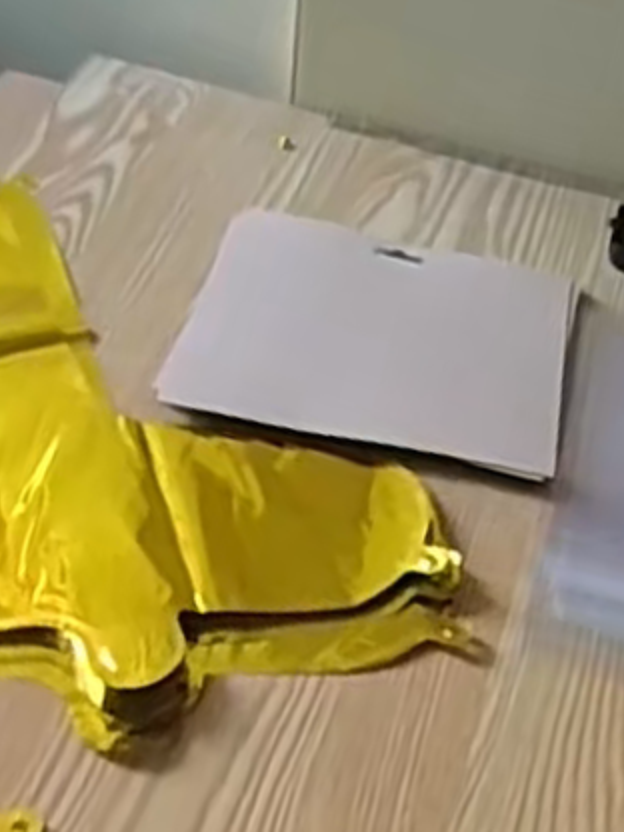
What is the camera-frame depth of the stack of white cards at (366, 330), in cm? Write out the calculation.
Edges: (189, 308), (563, 386)
Actual span parallel to the image plane ~ 19.5 cm
Span in pixels = sqrt((563 - 189)**2 + (386 - 308)**2) = 382 px
Focal length ~ 1360 px
Depth = focal length * actual span / span in pixels = 1360 * 19.5 / 382 = 69.4 cm
